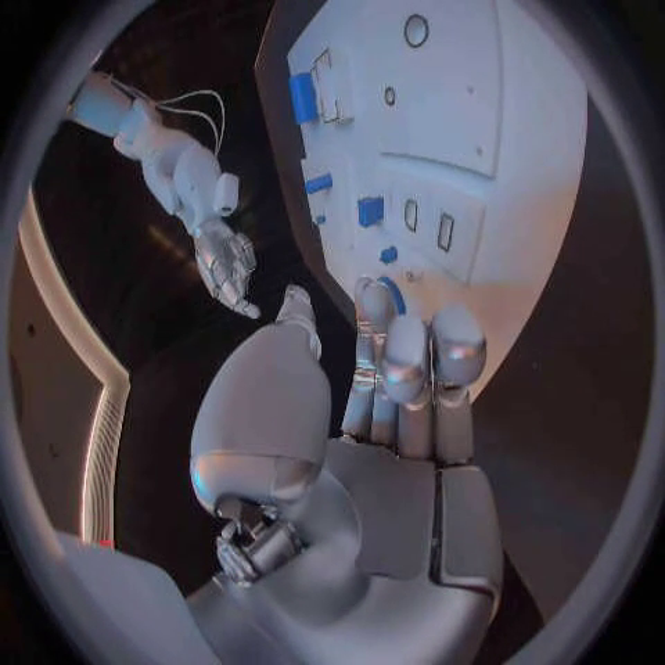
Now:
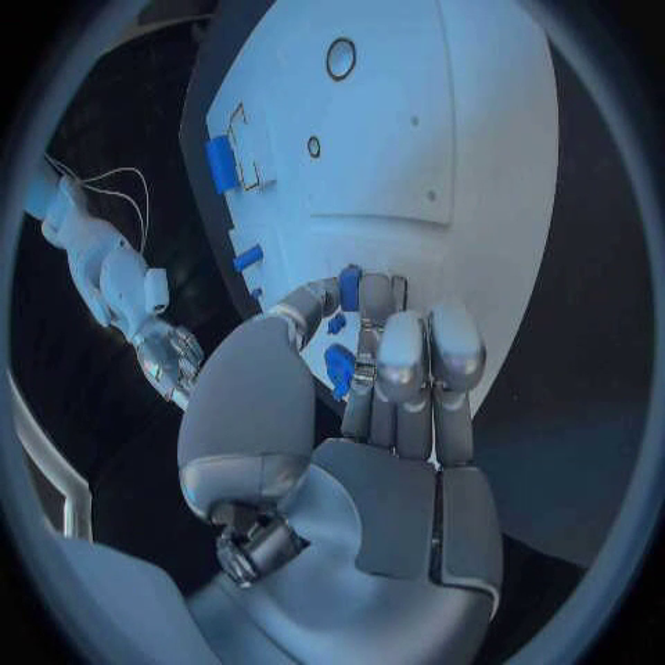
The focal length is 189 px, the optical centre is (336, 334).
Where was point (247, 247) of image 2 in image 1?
[318, 174]
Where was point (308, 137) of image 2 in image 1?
[385, 87]
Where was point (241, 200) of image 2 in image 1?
[318, 132]
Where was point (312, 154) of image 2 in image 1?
[387, 102]
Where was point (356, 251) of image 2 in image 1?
[415, 189]
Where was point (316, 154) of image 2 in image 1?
[391, 102]
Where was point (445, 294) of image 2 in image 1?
[484, 240]
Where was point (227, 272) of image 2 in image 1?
[293, 199]
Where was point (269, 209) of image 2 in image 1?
[344, 143]
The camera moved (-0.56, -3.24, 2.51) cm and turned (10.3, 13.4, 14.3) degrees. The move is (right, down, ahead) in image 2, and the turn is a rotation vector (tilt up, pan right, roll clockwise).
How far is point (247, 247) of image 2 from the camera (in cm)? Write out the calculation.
Match in image 1: (318, 174)
Lens distortion: too large to triangulate
Estimated depth ~ 24.4 cm
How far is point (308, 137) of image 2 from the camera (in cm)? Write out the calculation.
Match in image 1: (385, 87)
Lens distortion: too large to triangulate
Estimated depth ~ 10.8 cm
